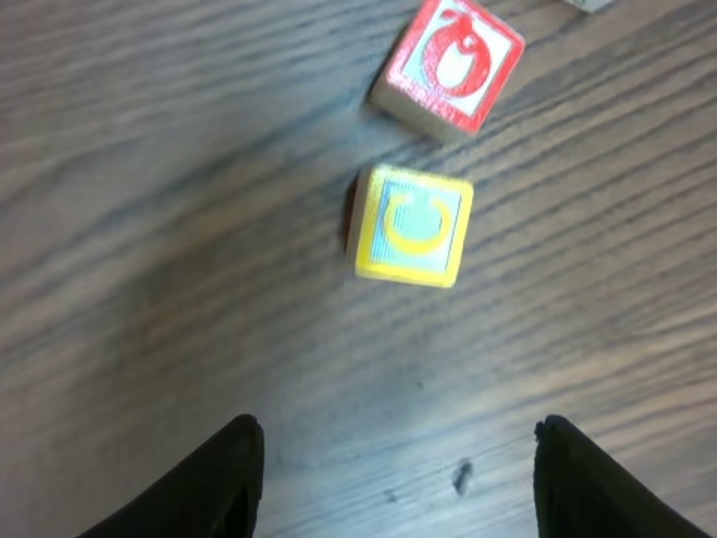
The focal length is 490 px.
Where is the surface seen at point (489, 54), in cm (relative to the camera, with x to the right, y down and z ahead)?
(3.5, -5.7, 12.7)

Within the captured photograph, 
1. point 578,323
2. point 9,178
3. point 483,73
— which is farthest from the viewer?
point 578,323

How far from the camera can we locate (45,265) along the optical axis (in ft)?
0.512

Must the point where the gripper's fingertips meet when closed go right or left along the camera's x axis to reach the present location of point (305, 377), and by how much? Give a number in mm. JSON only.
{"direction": "left", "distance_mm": 24}

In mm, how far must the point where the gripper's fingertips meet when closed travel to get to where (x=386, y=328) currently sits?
76

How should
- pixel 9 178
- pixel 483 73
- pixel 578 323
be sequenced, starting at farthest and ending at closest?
pixel 578 323 → pixel 9 178 → pixel 483 73

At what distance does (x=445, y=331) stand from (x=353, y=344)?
0.033 m

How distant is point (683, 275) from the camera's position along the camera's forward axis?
6.99 inches

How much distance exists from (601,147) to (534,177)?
2.7cm

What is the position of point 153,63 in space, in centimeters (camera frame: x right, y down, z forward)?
(-6.1, -6.1, 14.9)

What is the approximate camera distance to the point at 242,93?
15.3 centimetres

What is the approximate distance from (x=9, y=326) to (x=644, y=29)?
0.758ft

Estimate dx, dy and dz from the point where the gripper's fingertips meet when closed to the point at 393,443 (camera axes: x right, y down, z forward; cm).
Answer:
(0.7, 3.0, 8.3)

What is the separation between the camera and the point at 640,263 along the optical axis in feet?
0.574

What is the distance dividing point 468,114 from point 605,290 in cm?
9.2

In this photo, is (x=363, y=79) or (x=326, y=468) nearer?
(x=363, y=79)

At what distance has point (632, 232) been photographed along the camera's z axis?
173mm

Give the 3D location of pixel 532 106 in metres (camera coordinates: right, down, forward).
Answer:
(0.059, -0.055, 0.161)

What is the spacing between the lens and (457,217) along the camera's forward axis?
13.4 cm

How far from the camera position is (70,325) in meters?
0.160

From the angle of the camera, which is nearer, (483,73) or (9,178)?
(483,73)

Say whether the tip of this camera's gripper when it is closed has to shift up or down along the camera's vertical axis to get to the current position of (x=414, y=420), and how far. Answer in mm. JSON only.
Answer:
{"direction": "down", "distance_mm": 22}

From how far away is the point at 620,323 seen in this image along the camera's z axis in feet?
0.585

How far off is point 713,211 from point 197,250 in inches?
7.38

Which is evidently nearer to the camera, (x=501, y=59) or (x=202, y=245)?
(x=501, y=59)

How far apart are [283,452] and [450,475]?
0.064 metres

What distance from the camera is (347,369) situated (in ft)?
0.561
